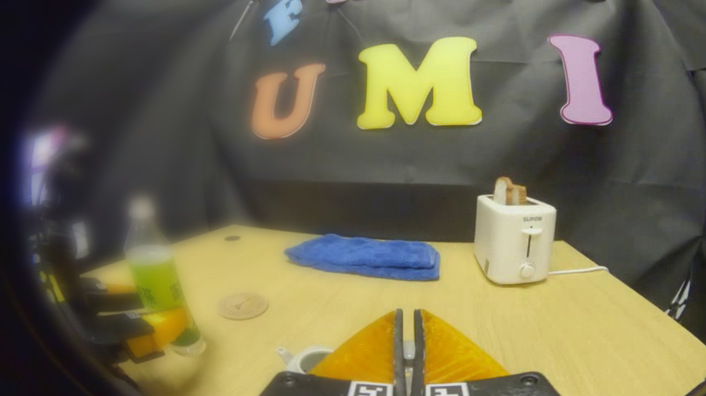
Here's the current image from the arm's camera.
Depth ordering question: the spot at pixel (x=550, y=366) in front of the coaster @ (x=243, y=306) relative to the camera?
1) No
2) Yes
2)
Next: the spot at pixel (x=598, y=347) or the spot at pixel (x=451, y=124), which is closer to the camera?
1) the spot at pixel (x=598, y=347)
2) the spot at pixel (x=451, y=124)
1)
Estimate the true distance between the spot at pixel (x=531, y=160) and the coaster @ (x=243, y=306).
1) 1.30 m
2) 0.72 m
2)
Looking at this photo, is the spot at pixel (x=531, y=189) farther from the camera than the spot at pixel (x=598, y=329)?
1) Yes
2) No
1)
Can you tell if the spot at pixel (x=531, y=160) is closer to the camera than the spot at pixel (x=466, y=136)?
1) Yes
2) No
1)
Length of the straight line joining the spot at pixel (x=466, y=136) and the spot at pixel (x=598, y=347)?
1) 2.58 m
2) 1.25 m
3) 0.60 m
3)
